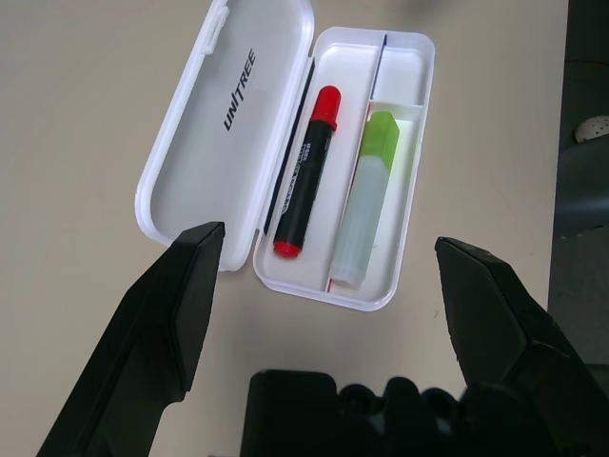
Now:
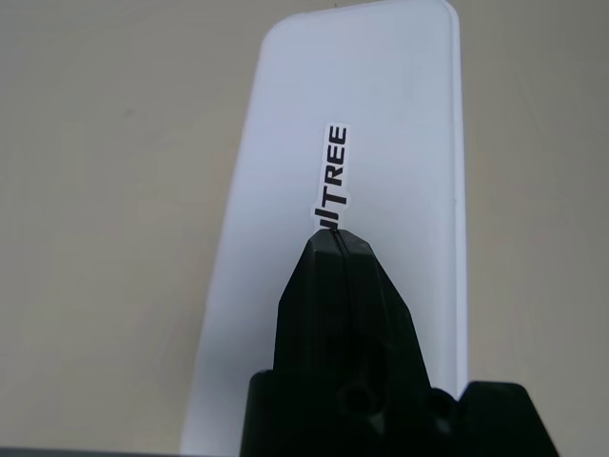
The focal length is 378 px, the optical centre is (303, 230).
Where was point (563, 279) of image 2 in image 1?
[473, 203]
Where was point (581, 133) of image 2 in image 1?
[502, 123]
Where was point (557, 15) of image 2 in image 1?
[504, 47]
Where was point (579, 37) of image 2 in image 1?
[513, 63]
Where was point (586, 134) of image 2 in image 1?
[504, 124]
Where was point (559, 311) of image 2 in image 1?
[468, 220]
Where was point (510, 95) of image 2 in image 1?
[465, 94]
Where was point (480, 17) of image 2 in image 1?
[457, 40]
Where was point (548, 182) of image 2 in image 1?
[477, 149]
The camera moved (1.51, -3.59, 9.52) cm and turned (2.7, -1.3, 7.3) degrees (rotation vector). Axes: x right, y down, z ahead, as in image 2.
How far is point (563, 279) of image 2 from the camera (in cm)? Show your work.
Match in image 1: (473, 203)
Lens distortion: small
Without the rotation = (473, 203) rotated by (-2.7, 1.3, -7.3) degrees = (479, 199)
Parallax in x = 479 − 563 = -84 px
Pixels from centre = 479 − 303 = 176 px
Depth = (focal length × move right − pixels from centre × move ahead) ÷ parallax = (378 × 1.51 − 176 × 9.52) ÷ (-84) = (570.78 − 1675.52) ÷ (-84) = -1104.74 ÷ (-84) = 13.2 cm
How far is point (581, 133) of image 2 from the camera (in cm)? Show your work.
Match in image 1: (502, 123)
Lens distortion: small
Without the rotation = (502, 123) rotated by (-2.7, 1.3, -7.3) degrees = (496, 116)
Parallax in x = 496 − 581 = -85 px
Pixels from centre = 496 − 303 = 193 px
Depth = (focal length × move right − pixels from centre × move ahead) ÷ parallax = (378 × 1.51 − 193 × 9.52) ÷ (-85) = (570.78 − 1837.36) ÷ (-85) = -1266.58 ÷ (-85) = 14.9 cm
